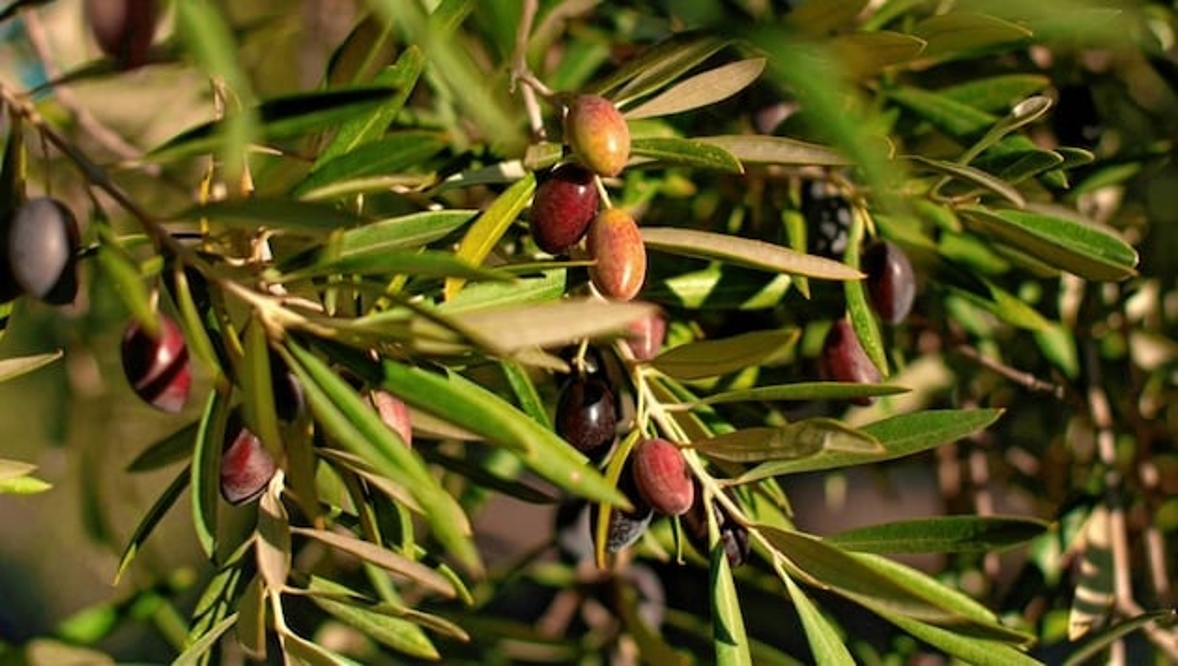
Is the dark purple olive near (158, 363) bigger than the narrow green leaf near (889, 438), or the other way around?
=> The narrow green leaf.
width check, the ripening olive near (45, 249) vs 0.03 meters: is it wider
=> No.
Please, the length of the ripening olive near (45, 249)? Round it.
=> 0.02 meters.
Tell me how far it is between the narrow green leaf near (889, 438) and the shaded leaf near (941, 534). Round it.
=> 0.03 meters.
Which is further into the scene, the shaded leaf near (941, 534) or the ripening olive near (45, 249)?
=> The shaded leaf.
